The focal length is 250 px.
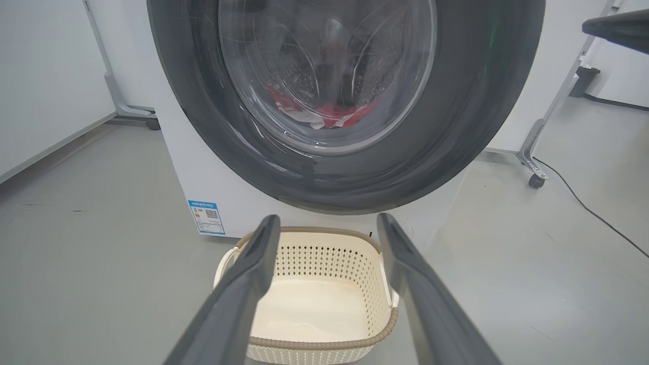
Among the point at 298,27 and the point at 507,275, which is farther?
the point at 507,275

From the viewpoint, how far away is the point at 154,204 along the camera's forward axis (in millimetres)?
688

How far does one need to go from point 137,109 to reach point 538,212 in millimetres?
1505

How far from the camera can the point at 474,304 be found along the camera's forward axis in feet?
1.688

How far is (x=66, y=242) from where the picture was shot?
560 millimetres

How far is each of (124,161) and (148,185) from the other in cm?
18.9

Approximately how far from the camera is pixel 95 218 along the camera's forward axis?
626 millimetres

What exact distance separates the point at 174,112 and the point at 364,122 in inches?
12.42

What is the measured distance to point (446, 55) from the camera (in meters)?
0.315

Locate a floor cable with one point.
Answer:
(588,207)

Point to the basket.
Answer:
(324,344)

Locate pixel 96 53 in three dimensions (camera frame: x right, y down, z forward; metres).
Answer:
(-0.791, -0.440, 0.825)

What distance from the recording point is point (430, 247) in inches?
24.91

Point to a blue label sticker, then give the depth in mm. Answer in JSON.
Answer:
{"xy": [207, 217], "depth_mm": 545}

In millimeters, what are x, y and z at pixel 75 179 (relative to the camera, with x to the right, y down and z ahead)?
(-779, -1, 750)

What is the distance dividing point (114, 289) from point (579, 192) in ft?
4.835

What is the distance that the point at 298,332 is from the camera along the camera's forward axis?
43.9 cm

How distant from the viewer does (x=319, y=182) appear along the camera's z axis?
15.84 inches

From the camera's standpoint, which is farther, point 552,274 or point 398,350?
point 552,274
